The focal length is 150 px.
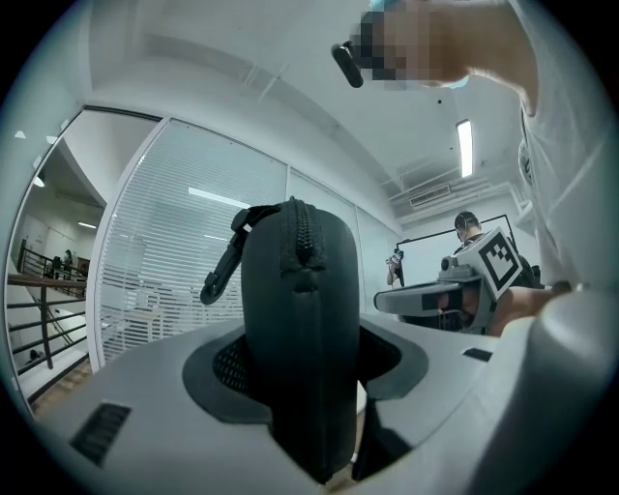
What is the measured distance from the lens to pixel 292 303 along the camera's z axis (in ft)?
0.210

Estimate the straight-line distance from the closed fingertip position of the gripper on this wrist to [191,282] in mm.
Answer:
788

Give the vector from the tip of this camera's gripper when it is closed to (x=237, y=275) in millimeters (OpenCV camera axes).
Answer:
(-419, 122, 667)

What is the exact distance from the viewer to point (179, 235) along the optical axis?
1.979 feet

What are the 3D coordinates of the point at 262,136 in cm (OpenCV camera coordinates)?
(-40.9, -94.7, 107.8)

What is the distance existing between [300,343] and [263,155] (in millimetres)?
1337

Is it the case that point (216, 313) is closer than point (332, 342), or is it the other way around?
point (332, 342)

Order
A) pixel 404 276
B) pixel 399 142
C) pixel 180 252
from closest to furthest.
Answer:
pixel 180 252
pixel 404 276
pixel 399 142

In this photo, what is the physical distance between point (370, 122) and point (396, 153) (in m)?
0.804

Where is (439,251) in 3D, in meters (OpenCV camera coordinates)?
(1.236, 0.071, 1.114)

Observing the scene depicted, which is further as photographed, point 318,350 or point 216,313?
point 216,313

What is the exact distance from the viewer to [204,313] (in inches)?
23.94

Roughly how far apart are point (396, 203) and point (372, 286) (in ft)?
8.554

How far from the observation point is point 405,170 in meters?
2.413

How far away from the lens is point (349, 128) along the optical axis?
1.714 metres

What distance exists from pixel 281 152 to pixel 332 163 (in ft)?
2.758

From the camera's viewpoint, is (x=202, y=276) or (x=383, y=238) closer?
(x=202, y=276)

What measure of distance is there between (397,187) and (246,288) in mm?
3764

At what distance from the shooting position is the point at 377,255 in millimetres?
2076

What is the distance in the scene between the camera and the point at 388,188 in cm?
300.2

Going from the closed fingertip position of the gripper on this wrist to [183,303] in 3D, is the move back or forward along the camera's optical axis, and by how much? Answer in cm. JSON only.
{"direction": "forward", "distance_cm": 44.2}

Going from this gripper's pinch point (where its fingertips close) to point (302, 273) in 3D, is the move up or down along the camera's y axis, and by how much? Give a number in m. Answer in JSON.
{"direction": "up", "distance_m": 0.040}

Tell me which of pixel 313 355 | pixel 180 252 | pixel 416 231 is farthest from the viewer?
pixel 416 231

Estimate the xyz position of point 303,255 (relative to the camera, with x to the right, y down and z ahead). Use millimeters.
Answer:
(-3, 5, 68)

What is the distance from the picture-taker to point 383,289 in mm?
1986

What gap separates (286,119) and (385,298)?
1.970m

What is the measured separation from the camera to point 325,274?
2.66 inches
